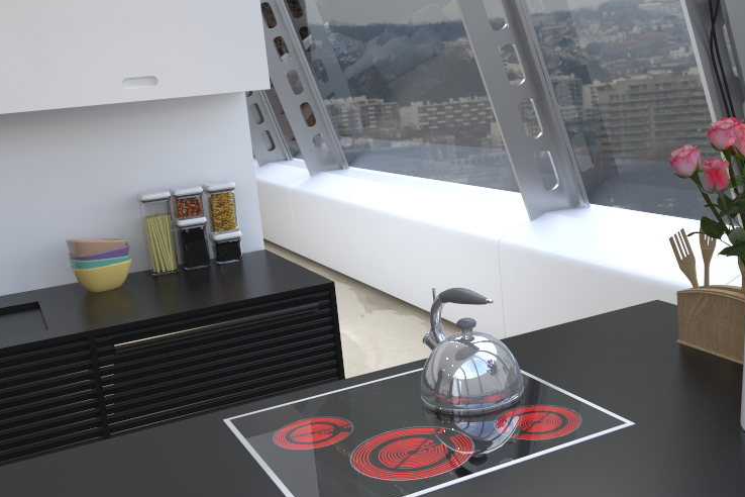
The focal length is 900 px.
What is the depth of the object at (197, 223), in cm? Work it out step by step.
Endpoints: (145, 235), (237, 221)
Real size ≈ 36.7 cm
Size in pixels = √((237 - 145)² + (235 - 221)²) = 93 px
Depth = focal length · real size / size in pixels = 900 · 36.7 / 93 = 355.2 cm
